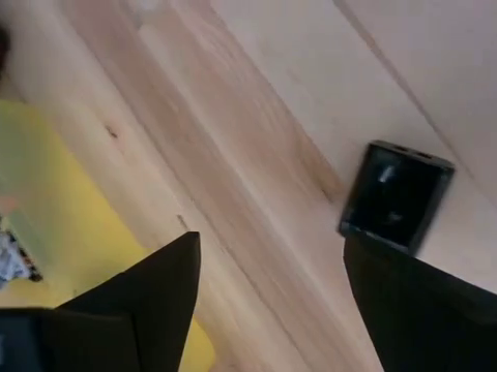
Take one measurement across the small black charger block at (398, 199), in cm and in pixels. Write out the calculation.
Real size ≈ 2.9 cm
Endpoints: (355, 183), (434, 213)
Size in the image = sqrt((434 - 355)^2 + (213 - 183)^2) = 85 px
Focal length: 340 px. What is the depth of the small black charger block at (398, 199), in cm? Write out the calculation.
Distance from the camera = focal length * real size / size in the image = 340 * 2.9 / 85 = 11.6 cm
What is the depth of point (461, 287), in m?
0.068
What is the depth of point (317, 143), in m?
0.161
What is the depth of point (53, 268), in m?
0.171
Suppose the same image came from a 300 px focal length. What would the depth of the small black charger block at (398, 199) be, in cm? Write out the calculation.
Distance from the camera = focal length * real size / size in the image = 300 * 2.9 / 85 = 10.2 cm
